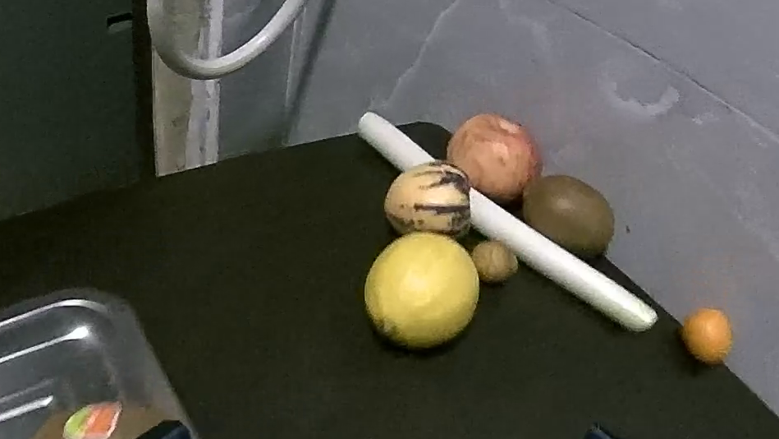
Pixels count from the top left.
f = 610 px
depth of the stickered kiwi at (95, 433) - 19.4cm
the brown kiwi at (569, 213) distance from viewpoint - 37.6cm
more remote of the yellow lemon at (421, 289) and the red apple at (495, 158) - the red apple
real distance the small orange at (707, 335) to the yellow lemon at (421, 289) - 18.5cm
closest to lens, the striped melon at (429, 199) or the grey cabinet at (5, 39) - the striped melon
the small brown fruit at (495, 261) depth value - 35.3cm
